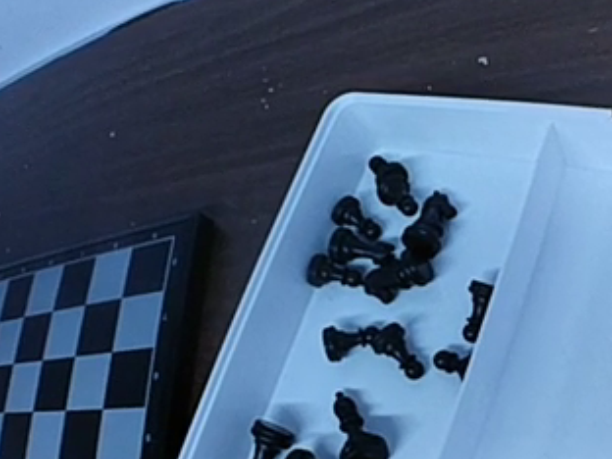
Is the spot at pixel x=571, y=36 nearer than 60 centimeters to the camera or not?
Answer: yes
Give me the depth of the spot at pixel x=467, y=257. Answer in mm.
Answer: 280 millimeters
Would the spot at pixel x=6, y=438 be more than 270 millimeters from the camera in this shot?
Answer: yes
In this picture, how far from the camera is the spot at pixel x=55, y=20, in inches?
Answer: 23.8 inches
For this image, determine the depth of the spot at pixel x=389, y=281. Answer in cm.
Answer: 28.6 centimeters
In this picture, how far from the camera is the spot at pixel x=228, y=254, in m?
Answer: 0.360 meters
